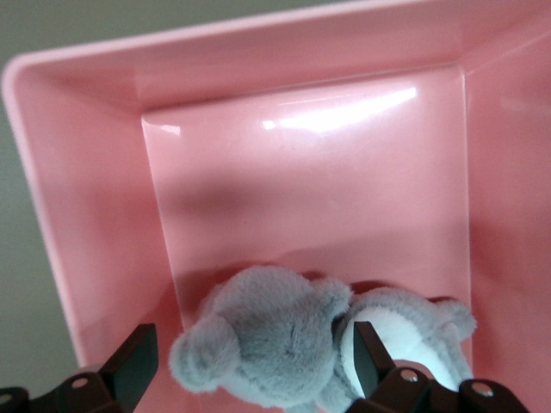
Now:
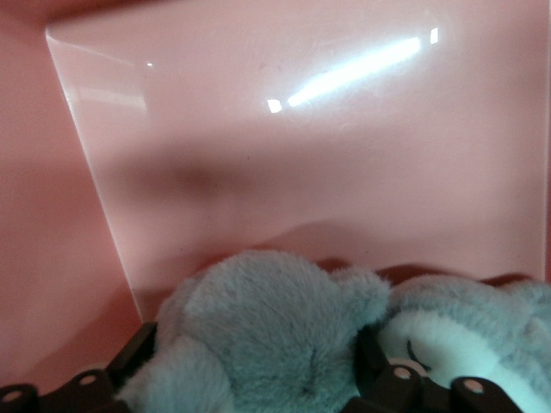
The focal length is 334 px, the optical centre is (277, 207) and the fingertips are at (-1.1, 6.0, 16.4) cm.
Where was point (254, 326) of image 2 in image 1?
[255, 309]
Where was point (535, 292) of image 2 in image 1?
[454, 307]
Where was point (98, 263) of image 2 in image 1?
[157, 263]
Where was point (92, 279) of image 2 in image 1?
[153, 273]
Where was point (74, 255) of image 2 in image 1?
[145, 256]
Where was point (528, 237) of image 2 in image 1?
[456, 269]
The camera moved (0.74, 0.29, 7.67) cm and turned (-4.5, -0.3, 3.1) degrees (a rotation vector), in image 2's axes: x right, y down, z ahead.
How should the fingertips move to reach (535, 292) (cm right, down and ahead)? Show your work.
In image 1: (454, 307)
Lens distortion: small
With the camera's turn undone = (454, 307) rotated by (4.5, 0.3, -3.1) degrees = (457, 270)
Disparity in x = 457 - 535 = -78 px
Pixels from centre = 457 - 277 = 180 px
Depth = (focal length * move right - pixels from centre * move ahead) / disparity = (334 * 0.74 - 180 * 7.67) / (-78) = (247.16 - 1380.6) / (-78) = -1133.44 / (-78) = 14.5 cm
Right of the camera = (x - centre x) * depth / focal length = (535 - 277) * 14.5 / 334 = 11.2 cm
Down from the camera = (y - centre y) * depth / focal length = (292 - 207) * 14.5 / 334 = 3.7 cm
From the fingertips = (right, down, depth) - fingertips = (11.2, 3.7, 14.5) - (-1.1, 6.0, 16.4) = (12.3, -2.3, -1.9) cm
Between the fingers? no
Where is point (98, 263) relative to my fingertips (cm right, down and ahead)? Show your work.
In image 1: (157, 263)
Lens distortion: small
With the camera's turn undone = (157, 263) rotated by (4.5, 0.3, -3.1) degrees = (163, 243)
Disparity in x = 163 - 98 = 65 px
Pixels from centre = 163 - 277 = -114 px
Depth = (focal length * move right - pixels from centre * move ahead) / disparity = (334 * 0.74 - (-114) * 7.67) / 65 = (247.16 - (-874.38)) / 65 = 1121.54 / 65 = 17.3 cm
Right of the camera = (x - centre x) * depth / focal length = (98 - 277) * 17.3 / 334 = -9.3 cm
Down from the camera = (y - centre y) * depth / focal length = (263 - 207) * 17.3 / 334 = 2.9 cm
From the fingertips = (right, down, depth) - fingertips = (-9.3, 2.9, 17.3) - (-1.1, 6.0, 16.4) = (-8.2, -3.1, 0.9) cm
Between the fingers? no
